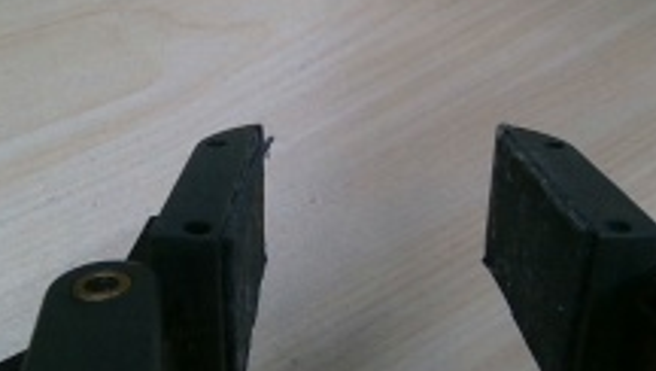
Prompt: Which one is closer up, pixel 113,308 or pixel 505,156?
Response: pixel 113,308

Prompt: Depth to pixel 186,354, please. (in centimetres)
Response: 8.2

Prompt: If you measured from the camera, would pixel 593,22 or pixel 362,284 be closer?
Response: pixel 362,284

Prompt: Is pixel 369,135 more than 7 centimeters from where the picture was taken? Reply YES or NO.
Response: YES

